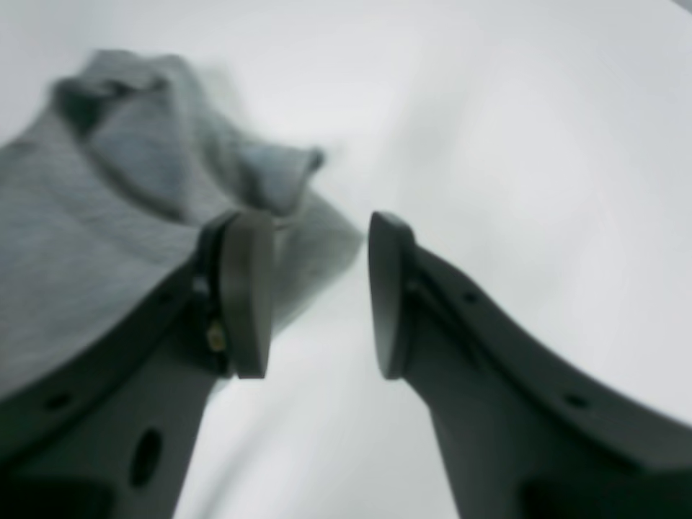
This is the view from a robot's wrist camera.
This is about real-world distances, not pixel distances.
how far between the point at (x=283, y=445) and the point at (x=363, y=96)
Roughly is fine.

A string stretched from the point at (x=283, y=445) to the point at (x=363, y=96) would measure 0.20 m.

Give the depth of the point at (x=283, y=445) relative to the camera. Roughly is fine.

The photo places the point at (x=283, y=445) at a depth of 0.20 m.

What's the distance to the point at (x=603, y=304) from the camera position? Roughly is fine.

The distance from the camera to the point at (x=603, y=304) is 0.23 m.

